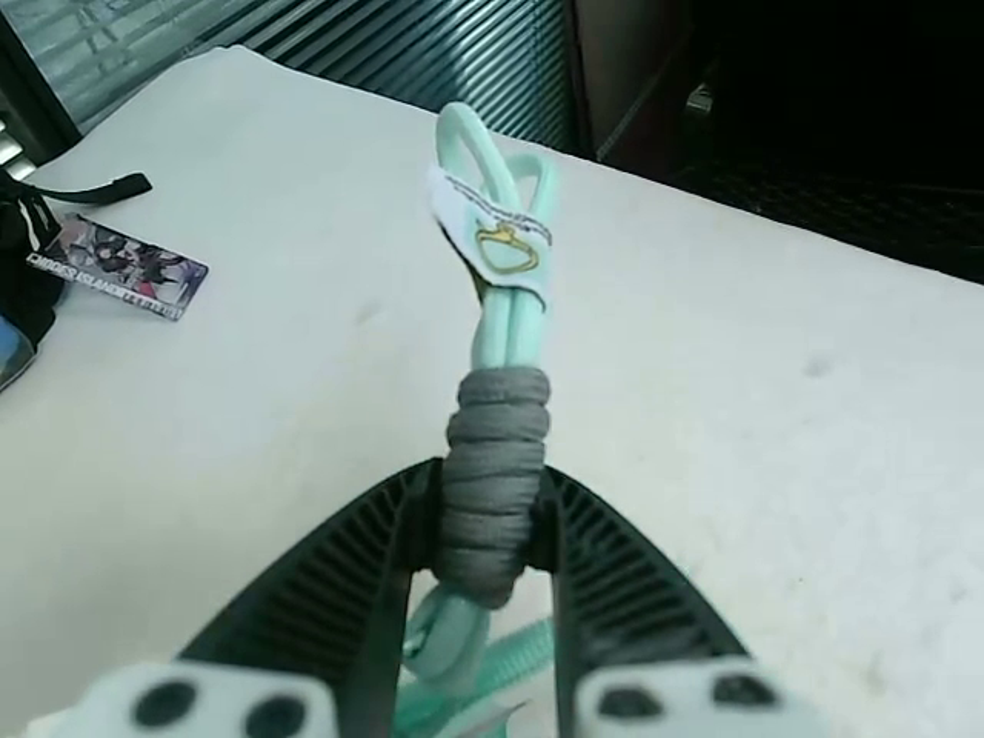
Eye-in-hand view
- width of the small printed card in scene (centimetres): 4.0
